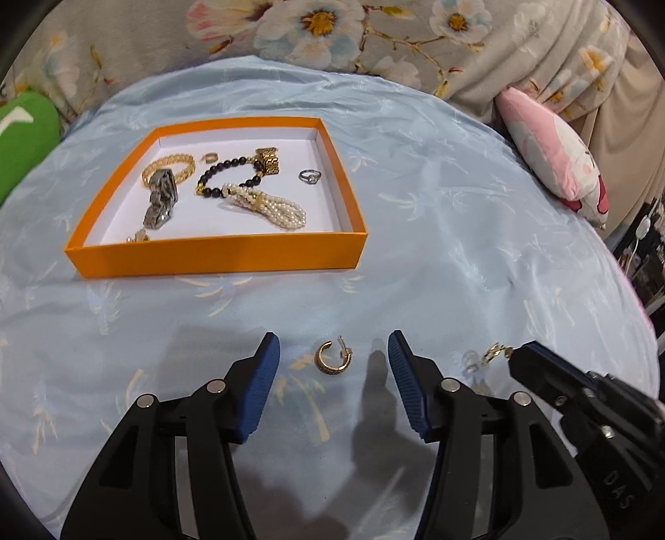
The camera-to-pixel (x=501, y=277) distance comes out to 18.3 centimetres.
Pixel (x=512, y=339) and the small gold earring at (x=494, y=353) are 2.7 centimetres apart.
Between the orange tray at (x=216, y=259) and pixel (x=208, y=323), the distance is 3.7 centimetres.
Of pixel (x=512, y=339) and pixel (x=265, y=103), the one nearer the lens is pixel (x=512, y=339).
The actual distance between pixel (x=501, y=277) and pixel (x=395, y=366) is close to 14.2 centimetres.
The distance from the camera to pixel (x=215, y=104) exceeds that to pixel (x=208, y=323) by 20.2 centimetres.
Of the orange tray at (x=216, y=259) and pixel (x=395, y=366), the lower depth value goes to pixel (x=395, y=366).
